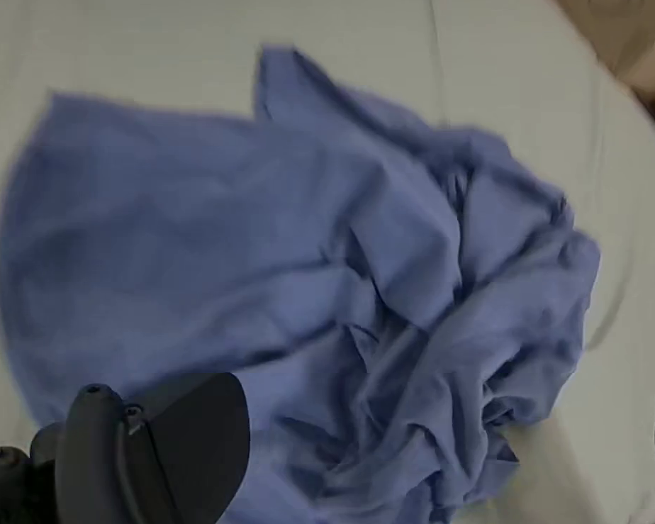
As seen in the photo, which lies farther from the camera: the point at (x=397, y=325) or the point at (x=284, y=474)?
The point at (x=397, y=325)
Give the depth of the point at (x=609, y=376) relative to the camera. (in cm) Round it. Don't use digits.
Twenty-nine centimetres
Which is farther out, the point at (x=404, y=322) or the point at (x=613, y=319)?
The point at (x=613, y=319)
By how much does the camera's distance to the point at (x=434, y=161) exceed its distance to the point at (x=351, y=291)? (in cm) Round it. Don't use digits.
Five centimetres
